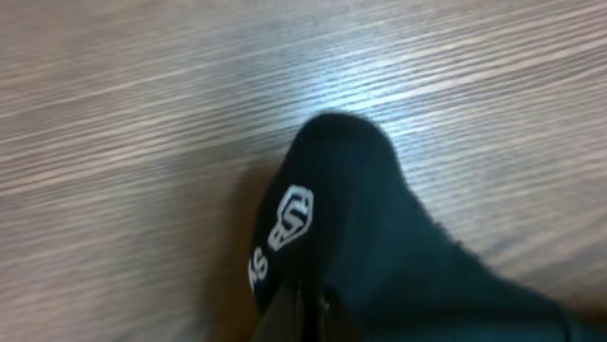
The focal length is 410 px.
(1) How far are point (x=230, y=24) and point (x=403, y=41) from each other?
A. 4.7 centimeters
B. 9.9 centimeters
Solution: B.
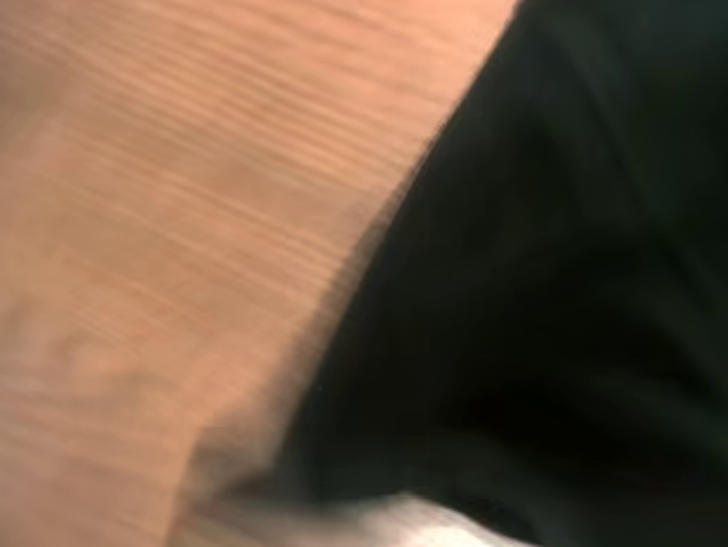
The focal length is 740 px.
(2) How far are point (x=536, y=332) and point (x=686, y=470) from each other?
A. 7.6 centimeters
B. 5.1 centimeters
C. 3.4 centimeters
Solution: B.
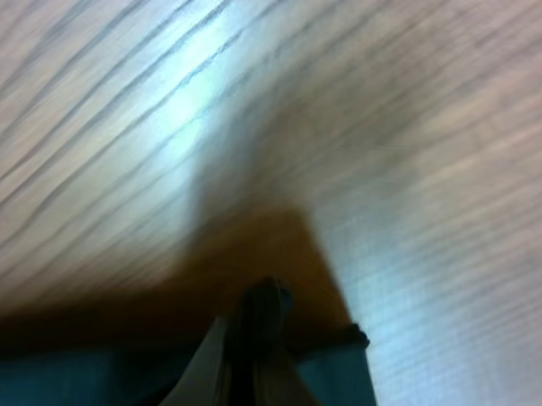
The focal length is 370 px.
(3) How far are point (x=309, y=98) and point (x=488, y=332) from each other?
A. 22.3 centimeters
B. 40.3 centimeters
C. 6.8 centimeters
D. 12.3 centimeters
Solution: D.
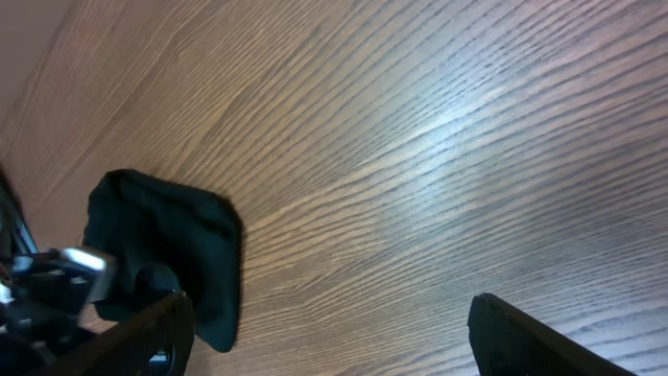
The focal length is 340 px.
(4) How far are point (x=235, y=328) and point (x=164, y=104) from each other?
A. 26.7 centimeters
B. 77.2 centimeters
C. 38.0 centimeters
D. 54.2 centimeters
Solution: A.
